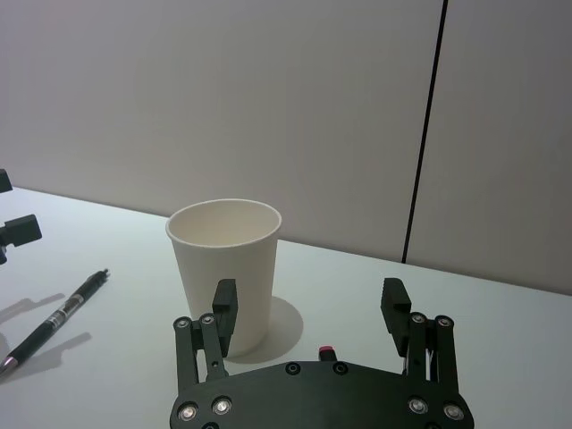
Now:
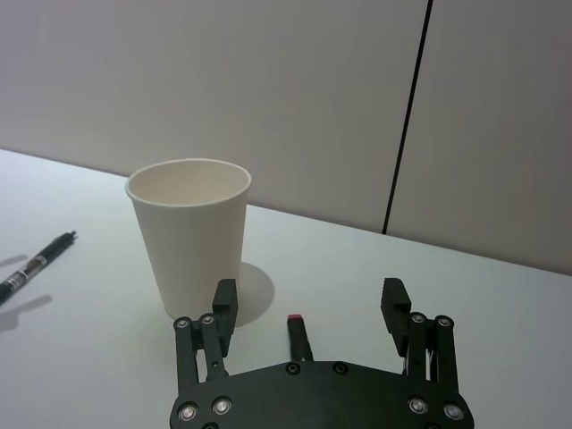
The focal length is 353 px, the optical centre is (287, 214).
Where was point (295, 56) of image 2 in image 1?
[312, 99]
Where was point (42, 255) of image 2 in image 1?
[79, 293]
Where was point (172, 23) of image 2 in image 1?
[197, 73]
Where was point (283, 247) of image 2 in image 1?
[307, 279]
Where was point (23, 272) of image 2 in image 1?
[63, 310]
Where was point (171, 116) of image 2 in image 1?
[195, 157]
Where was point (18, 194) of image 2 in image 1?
[52, 235]
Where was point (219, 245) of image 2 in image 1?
[252, 281]
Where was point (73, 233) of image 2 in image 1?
[106, 271]
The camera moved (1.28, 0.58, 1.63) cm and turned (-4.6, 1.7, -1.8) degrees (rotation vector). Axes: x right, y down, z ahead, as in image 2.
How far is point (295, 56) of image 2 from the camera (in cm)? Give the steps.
In image 1: (312, 99)
Lens distortion: small
With the camera's turn undone = (312, 99) rotated by (4.6, -1.7, 1.8) degrees = (306, 68)
Shift in y = 68 - 56 = 12 px
Pixels from centre = 68 - 214 = -146 px
Depth = (focal length * move down - pixels from centre * move ahead) / shift = (353 * 0.58 - (-146) * 1.63) / 12 = (204.74 - (-237.98)) / 12 = 442.72 / 12 = 36.9 cm
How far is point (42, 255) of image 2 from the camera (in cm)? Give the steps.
In image 1: (79, 293)
Lens distortion: small
With the camera's turn undone = (79, 293) rotated by (4.6, -1.7, 1.8) degrees = (66, 258)
Shift in x = 66 - 42 = 24 px
Pixels from centre = 66 - 287 = -221 px
Depth = (focal length * move right - pixels from centre * move ahead) / shift = (353 * 1.28 - (-221) * 1.63) / 24 = (451.84 - (-360.23)) / 24 = 812.07 / 24 = 33.8 cm
